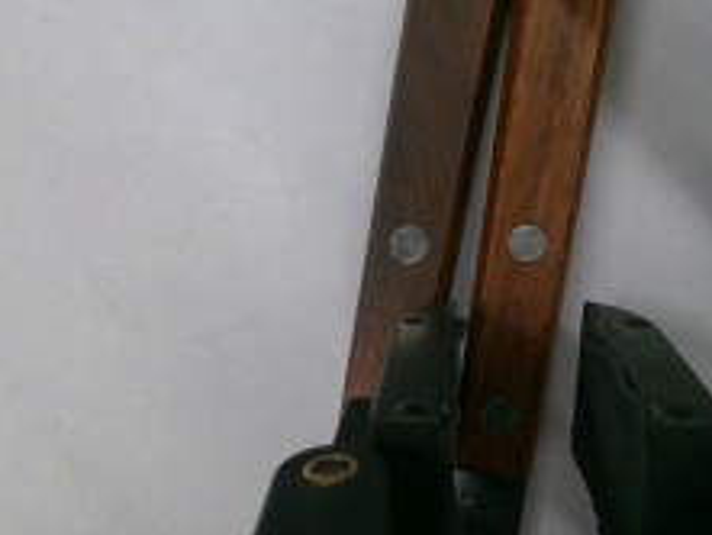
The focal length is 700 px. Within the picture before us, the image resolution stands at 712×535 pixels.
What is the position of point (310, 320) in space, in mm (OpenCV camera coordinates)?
(-7, 9, 120)

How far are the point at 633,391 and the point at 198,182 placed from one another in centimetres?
8.2

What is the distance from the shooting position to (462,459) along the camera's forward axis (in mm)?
89

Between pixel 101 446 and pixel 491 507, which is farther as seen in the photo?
pixel 101 446

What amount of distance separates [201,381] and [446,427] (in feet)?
0.213

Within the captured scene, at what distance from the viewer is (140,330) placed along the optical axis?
0.125m

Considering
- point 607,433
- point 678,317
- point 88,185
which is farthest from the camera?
point 88,185

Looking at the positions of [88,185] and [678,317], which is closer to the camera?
[678,317]

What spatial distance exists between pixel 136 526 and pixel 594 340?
0.084m

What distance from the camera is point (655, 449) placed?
0.064m

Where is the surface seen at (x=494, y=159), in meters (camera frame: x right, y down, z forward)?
(0.022, -0.017, 0.107)

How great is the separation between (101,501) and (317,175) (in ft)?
0.220

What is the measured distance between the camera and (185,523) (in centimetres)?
12.2

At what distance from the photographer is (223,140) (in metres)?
0.125

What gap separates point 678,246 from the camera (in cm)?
10.9

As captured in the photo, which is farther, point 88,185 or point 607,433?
point 88,185

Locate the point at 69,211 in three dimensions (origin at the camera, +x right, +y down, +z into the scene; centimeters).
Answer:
(-4.9, -1.0, 12.9)

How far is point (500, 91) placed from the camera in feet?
0.370

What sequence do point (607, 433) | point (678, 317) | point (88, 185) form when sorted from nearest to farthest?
point (607, 433)
point (678, 317)
point (88, 185)

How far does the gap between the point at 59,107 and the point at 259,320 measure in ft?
0.169

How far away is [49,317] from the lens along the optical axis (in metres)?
0.129

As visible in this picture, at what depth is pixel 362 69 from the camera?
120mm

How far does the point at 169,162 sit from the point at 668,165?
8.4 cm
